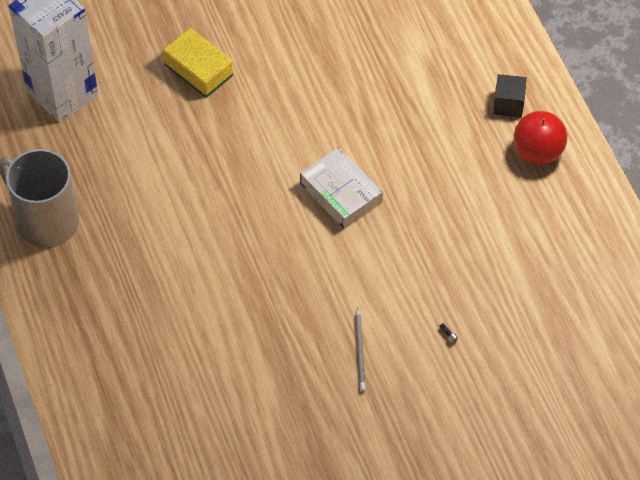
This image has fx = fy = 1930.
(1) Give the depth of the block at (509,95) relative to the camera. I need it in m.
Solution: 2.69 meters
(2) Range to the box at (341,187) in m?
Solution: 2.63 meters
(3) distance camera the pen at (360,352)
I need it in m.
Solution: 2.52 meters
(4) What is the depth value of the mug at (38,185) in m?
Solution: 2.62 meters
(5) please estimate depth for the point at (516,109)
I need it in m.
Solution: 2.71 meters
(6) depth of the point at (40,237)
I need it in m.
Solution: 2.58 meters
